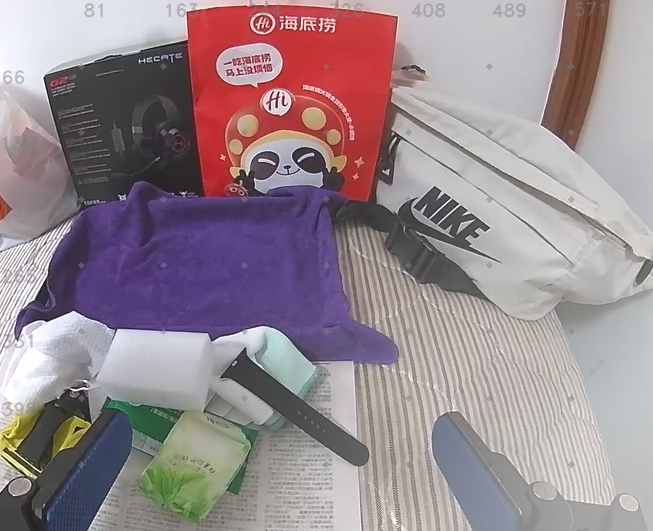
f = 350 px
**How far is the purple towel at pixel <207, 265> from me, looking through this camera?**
About 386 mm.

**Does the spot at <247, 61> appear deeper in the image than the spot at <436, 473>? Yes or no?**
yes

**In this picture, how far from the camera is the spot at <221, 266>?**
Approximately 386 mm.

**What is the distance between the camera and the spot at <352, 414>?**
The spot at <352, 414> sits about 277 mm away.

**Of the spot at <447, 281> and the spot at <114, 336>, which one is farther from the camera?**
I think the spot at <447, 281>.

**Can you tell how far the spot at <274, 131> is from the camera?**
Around 405 mm.

